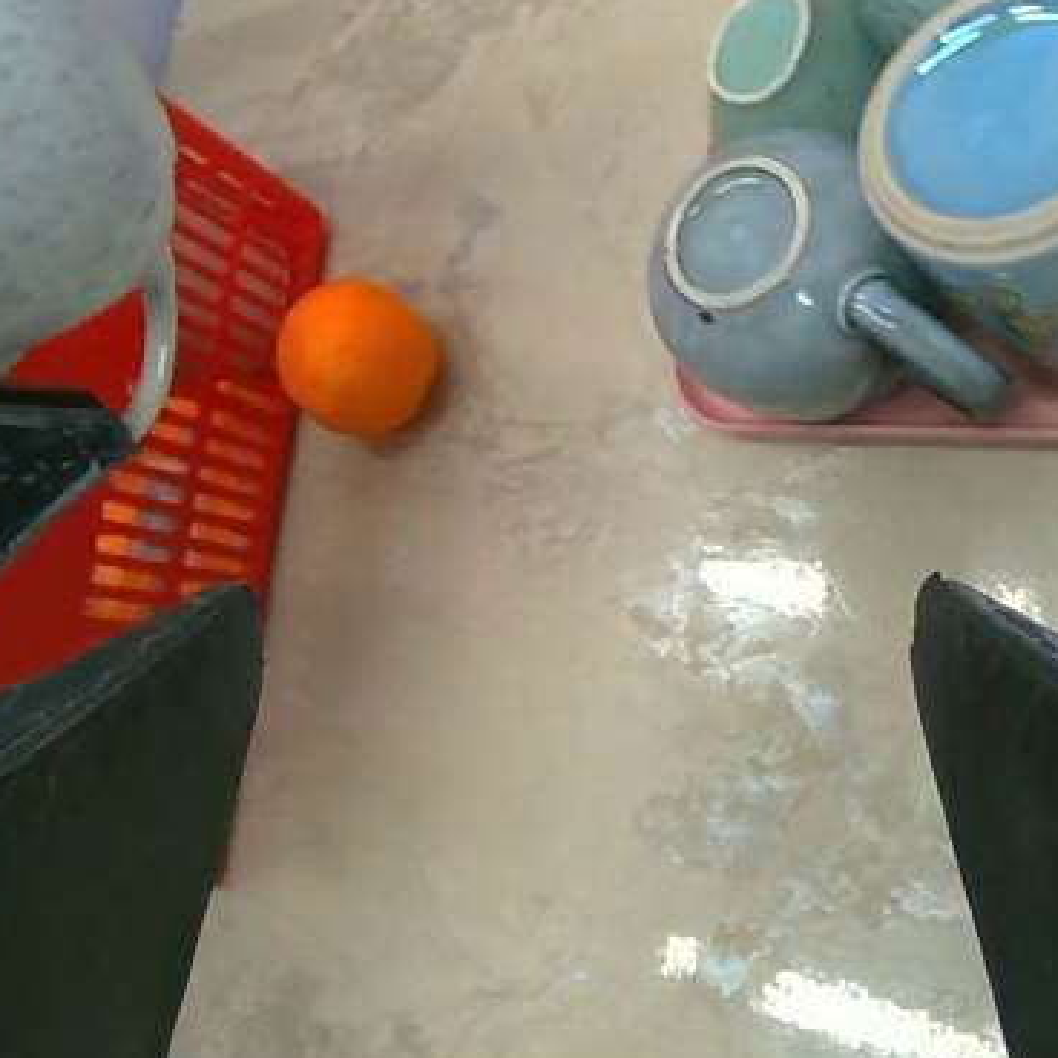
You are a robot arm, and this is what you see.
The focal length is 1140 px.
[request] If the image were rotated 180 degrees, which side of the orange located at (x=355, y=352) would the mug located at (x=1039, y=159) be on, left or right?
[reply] left
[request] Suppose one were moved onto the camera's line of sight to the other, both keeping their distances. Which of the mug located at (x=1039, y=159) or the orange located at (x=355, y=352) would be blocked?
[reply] the orange
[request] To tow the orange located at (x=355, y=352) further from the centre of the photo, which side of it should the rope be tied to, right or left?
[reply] left
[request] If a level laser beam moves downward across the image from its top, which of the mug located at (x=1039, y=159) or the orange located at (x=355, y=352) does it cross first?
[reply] the mug
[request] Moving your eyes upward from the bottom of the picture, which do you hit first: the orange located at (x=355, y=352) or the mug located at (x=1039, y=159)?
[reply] the orange
